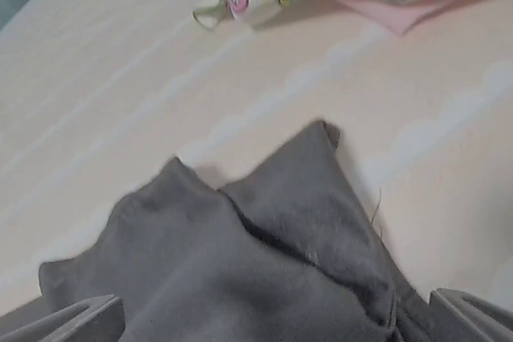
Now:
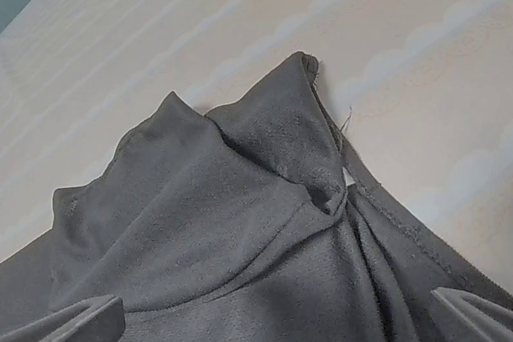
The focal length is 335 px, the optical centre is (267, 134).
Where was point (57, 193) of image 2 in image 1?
[43, 267]
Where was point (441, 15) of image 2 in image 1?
[480, 78]
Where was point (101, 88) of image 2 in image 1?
[87, 130]
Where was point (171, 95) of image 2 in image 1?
[174, 159]
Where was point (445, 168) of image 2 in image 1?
[490, 271]
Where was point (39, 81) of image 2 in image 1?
[21, 111]
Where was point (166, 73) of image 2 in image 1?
[160, 123]
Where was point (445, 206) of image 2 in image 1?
hidden
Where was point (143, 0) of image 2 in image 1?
[133, 28]
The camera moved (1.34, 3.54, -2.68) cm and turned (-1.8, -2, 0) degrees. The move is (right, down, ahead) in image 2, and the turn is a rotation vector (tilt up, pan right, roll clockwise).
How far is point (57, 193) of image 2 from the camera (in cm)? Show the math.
Match in image 1: (43, 267)
Lens distortion: too large to triangulate
Estimated depth ≈ 22.1 cm
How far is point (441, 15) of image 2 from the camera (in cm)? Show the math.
Match in image 1: (480, 78)
Lens distortion: too large to triangulate
Estimated depth ≈ 17.6 cm
